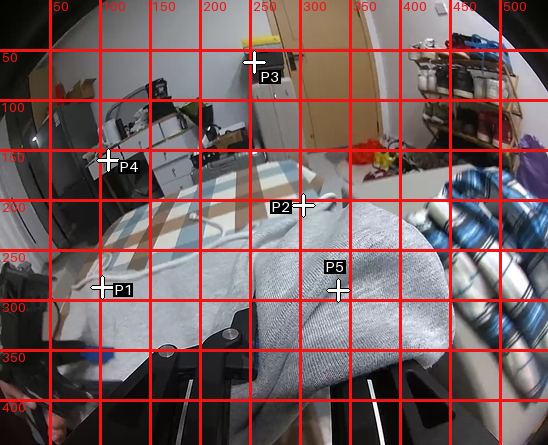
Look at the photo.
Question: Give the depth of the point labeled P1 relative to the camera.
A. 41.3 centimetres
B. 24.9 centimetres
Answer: B. 24.9 centimetres

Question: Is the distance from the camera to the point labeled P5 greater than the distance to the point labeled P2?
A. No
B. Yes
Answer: A. No

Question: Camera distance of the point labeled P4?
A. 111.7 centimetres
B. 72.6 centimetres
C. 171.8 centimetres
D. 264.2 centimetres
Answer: A. 111.7 centimetres

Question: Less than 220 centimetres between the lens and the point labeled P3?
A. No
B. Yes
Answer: B. Yes

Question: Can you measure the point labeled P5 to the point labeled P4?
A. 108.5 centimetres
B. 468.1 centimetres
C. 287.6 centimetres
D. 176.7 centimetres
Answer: D. 176.7 centimetres

